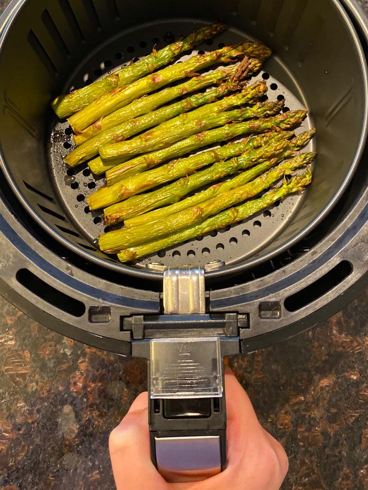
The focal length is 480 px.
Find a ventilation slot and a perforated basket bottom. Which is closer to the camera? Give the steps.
Ventilation slot: pixel (50, 293), depth ≈ 26.7 cm
Perforated basket bottom: pixel (86, 183), depth ≈ 37.6 cm
Depths: 26.7 < 37.6
Closer: ventilation slot
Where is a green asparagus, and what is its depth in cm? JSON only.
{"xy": [198, 210], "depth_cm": 35.4}
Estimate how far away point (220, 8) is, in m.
0.375
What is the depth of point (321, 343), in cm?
36.8
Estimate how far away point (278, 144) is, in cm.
36.6
